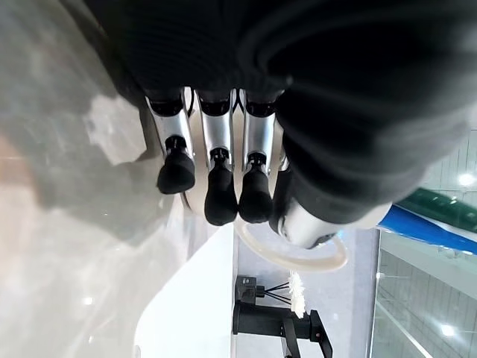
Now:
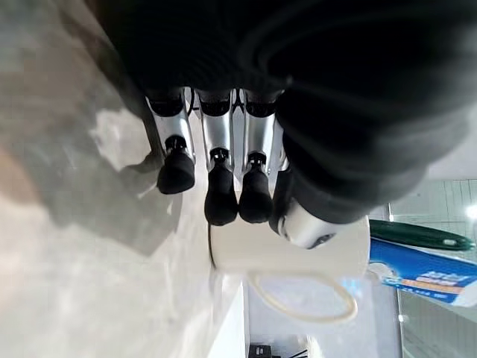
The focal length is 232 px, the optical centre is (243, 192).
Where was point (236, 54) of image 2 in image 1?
on the gripper
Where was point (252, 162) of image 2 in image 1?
moved
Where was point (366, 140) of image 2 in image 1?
on the gripper
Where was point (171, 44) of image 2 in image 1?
on the gripper
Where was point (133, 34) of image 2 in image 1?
on the gripper
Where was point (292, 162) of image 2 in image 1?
on the gripper
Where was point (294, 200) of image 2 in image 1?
on the gripper
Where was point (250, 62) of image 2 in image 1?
on the gripper
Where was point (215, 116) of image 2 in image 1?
on the gripper
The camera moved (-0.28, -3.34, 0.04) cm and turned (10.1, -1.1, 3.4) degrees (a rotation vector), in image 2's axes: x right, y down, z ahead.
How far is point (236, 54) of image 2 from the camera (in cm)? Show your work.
In image 1: it moves with the camera, so can't triangulate
Depth by eye ≈ 6.2 cm
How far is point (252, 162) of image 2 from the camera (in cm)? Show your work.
In image 1: it moved, so can't triangulate
Depth by eye ≈ 13.3 cm
